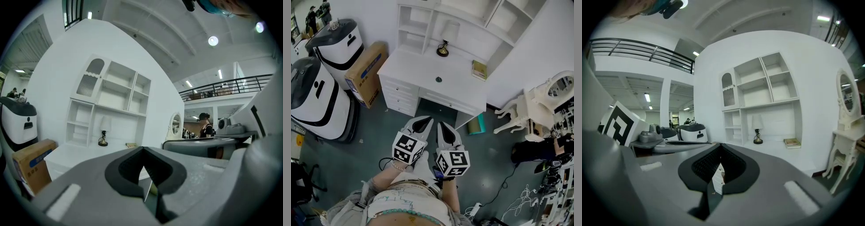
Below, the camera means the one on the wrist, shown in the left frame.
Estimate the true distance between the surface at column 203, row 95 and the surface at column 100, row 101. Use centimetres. 485 centimetres
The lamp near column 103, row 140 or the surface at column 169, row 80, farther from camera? the surface at column 169, row 80
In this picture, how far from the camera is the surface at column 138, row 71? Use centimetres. 119 centimetres
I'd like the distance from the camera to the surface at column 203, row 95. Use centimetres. 305 centimetres
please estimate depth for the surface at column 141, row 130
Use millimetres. 985 millimetres
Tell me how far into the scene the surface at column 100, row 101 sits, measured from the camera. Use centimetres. 86 centimetres
